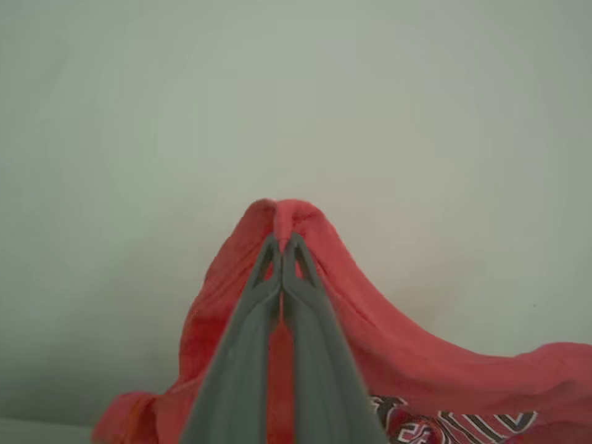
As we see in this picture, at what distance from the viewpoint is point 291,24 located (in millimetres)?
260

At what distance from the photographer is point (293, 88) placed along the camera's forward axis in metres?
0.198

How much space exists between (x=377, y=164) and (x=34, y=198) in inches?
9.89

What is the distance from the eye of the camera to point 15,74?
0.792 ft

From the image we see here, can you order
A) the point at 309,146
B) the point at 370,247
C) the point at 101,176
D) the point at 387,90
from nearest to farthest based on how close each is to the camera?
the point at 101,176, the point at 309,146, the point at 387,90, the point at 370,247

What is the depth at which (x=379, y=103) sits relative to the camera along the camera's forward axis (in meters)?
0.229

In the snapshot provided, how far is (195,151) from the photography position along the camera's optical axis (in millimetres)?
183

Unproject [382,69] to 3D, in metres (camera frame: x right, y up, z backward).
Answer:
(0.067, 0.118, -0.238)

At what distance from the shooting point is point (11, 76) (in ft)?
0.793

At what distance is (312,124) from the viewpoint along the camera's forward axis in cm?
20.4

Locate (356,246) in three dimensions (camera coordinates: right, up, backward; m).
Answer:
(0.052, -0.021, -0.258)

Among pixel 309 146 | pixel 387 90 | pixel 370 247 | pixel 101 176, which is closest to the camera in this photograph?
pixel 101 176

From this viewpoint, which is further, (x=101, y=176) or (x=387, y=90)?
(x=387, y=90)

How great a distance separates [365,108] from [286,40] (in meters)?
0.099

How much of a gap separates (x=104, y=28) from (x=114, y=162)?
0.167m

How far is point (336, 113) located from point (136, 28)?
0.644ft

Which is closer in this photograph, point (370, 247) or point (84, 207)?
point (84, 207)

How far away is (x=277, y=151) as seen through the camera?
200 millimetres

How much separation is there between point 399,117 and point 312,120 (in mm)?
83

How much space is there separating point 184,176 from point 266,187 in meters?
0.055

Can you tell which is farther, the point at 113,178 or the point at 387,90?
the point at 387,90

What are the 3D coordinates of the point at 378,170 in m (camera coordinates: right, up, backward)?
(0.066, 0.041, -0.244)

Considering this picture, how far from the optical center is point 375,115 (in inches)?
8.97
